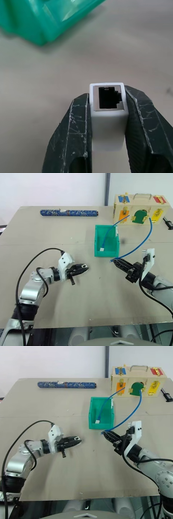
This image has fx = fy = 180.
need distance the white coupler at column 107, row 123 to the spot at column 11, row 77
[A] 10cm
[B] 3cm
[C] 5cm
[A] 10cm
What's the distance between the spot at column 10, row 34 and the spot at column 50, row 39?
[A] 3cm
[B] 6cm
[B] 6cm
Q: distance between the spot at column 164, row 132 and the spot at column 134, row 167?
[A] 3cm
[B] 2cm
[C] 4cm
[B] 2cm
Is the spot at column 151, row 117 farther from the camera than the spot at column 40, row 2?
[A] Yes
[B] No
[B] No
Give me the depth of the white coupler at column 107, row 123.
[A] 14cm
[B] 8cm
[B] 8cm
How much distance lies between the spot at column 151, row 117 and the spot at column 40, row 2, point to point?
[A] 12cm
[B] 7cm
[A] 12cm
